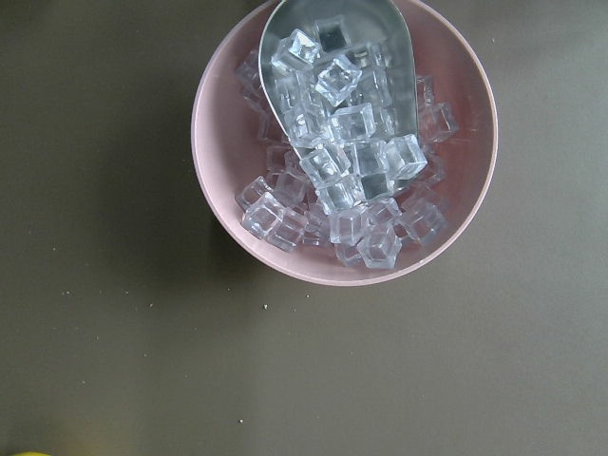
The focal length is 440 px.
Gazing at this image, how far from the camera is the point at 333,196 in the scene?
293 mm

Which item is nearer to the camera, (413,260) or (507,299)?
(413,260)

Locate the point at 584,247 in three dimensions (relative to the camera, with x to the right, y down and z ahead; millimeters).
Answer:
(240, 18, 376)

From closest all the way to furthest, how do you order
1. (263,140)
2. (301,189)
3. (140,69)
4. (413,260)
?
1. (413,260)
2. (301,189)
3. (263,140)
4. (140,69)

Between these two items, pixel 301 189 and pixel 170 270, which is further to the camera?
pixel 170 270

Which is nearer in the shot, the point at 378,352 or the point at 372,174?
the point at 372,174

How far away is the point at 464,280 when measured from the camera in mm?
376

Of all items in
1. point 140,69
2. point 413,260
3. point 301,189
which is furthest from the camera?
point 140,69

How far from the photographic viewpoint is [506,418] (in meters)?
0.373

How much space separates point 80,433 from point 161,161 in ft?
0.801

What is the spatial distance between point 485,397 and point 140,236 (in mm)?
327

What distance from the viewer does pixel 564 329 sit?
375 mm

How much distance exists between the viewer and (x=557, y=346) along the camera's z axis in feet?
1.228

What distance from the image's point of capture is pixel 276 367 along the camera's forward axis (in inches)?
14.78

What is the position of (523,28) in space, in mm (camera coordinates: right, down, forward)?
(190, -172, 381)

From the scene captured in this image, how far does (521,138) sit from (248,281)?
0.871 feet

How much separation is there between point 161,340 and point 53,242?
12.6 cm

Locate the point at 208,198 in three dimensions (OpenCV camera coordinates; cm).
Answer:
(-6.2, -1.8, 28.2)

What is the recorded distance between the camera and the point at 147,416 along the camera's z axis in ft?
1.231

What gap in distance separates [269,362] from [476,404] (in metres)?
0.180

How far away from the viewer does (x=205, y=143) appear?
0.967 ft

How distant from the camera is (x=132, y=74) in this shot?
38.2 cm

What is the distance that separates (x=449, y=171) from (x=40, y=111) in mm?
348
